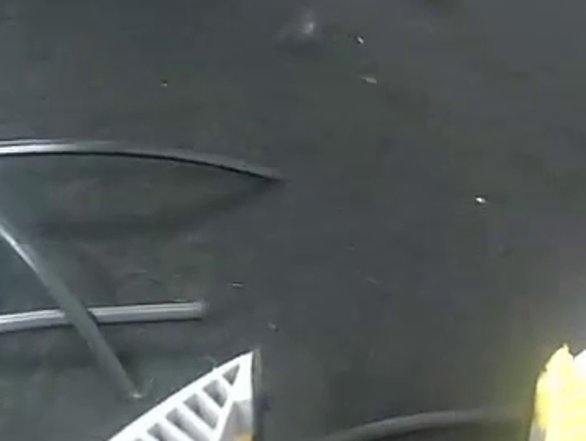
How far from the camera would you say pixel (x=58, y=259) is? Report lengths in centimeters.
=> 22.8 centimeters
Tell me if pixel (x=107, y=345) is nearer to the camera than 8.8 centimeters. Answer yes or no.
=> No
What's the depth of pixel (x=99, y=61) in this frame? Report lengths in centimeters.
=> 27.8 centimeters
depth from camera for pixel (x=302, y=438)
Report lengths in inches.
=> 8.0 inches
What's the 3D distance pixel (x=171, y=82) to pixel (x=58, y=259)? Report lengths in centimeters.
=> 8.2 centimeters
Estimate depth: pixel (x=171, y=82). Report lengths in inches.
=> 10.8 inches
